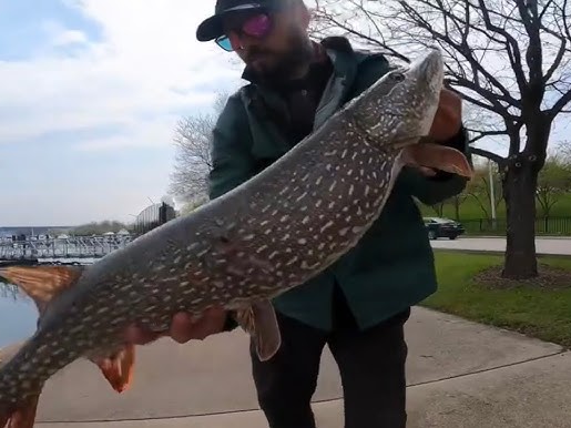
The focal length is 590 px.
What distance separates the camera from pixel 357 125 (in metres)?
1.74

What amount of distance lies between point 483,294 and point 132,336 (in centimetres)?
663

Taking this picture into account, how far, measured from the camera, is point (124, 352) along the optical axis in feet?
5.49

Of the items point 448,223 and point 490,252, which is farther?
point 490,252

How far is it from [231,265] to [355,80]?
2.59 ft

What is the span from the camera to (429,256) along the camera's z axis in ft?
6.31

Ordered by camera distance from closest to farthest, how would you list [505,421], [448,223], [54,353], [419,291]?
[54,353]
[419,291]
[505,421]
[448,223]

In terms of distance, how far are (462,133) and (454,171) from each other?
0.23 metres

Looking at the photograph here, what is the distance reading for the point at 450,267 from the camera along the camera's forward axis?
7.80 m

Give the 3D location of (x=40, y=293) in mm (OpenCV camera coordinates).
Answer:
(-673, 218, 1644)

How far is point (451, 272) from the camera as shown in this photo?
26.0ft

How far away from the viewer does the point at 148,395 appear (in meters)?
4.63

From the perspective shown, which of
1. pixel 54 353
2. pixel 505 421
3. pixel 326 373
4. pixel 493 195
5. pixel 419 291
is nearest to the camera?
pixel 54 353

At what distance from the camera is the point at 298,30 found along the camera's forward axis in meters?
1.97

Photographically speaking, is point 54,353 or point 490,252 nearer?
point 54,353

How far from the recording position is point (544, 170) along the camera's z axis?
715 cm

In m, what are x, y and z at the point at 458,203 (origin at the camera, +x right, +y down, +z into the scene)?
(1.59, -0.10, 5.34)

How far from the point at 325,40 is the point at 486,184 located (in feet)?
17.0

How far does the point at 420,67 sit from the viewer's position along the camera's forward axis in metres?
1.78

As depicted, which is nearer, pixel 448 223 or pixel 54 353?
pixel 54 353

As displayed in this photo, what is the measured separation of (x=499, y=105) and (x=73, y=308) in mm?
7285

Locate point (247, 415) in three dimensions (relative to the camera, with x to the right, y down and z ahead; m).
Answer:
(-0.26, 1.39, 4.08)

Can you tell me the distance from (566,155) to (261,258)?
4899 millimetres
